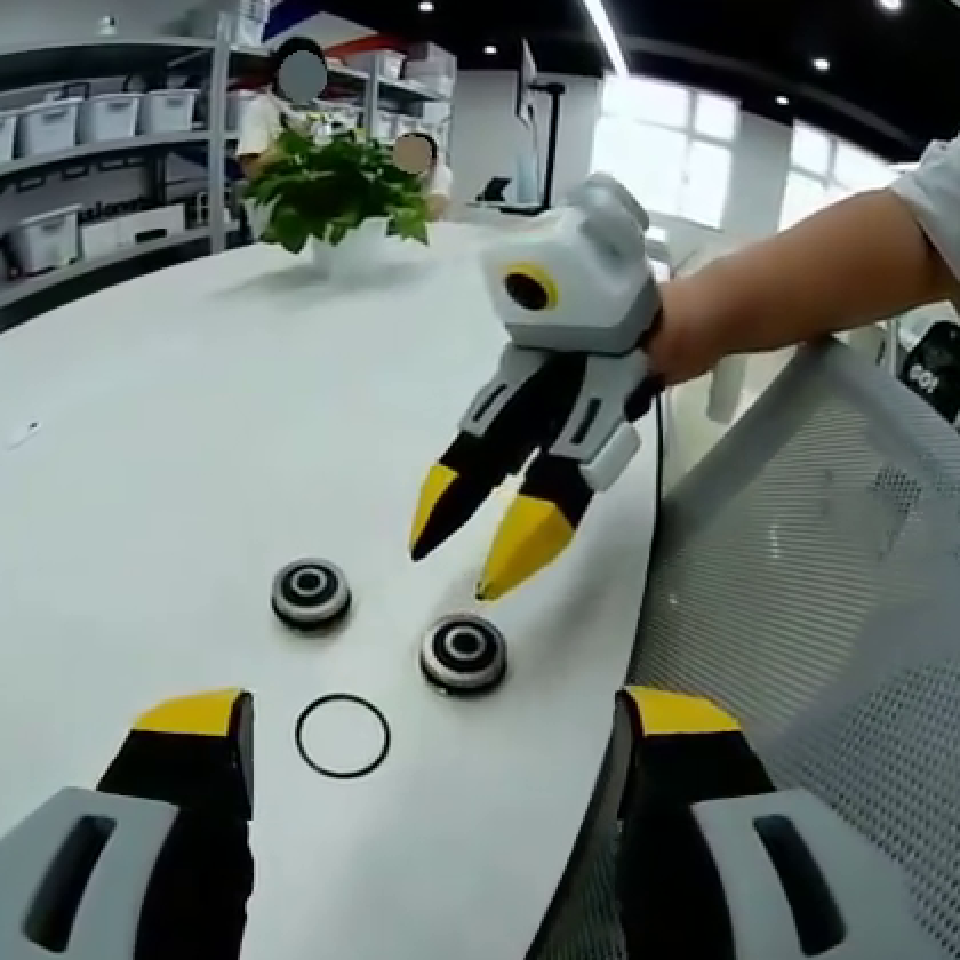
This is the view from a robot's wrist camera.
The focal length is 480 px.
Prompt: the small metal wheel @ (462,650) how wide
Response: 40 mm.

